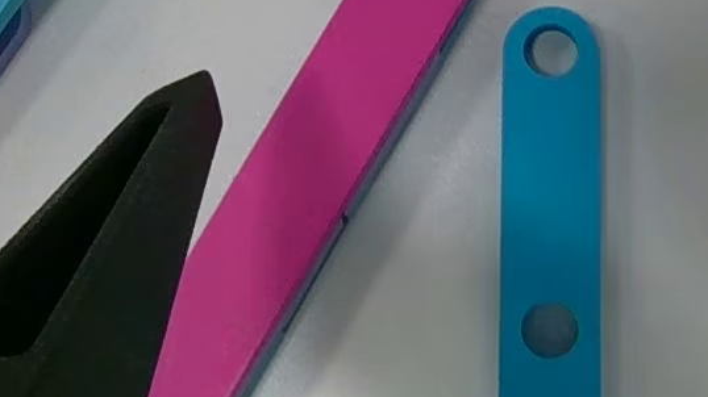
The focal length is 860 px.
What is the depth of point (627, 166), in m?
0.163
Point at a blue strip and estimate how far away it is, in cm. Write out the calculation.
Position in the image: (548, 279)
Endpoints: (499, 294), (601, 294)
Size in the image = 601 - 499 = 102 px
True size ≈ 1.8 cm
Depth = focal length * true size / size in the image = 860 * 1.8 / 102 = 15.2 cm
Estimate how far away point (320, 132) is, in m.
0.156
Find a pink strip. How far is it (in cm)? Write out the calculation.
Position in the image: (316, 174)
Endpoints: (229, 188), (331, 248)
Size in the image = sqrt((331 - 229)^2 + (248 - 188)^2) = 118 px
True size ≈ 2.1 cm
Depth = focal length * true size / size in the image = 860 * 2.1 / 118 = 15.3 cm
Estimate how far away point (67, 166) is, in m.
0.169
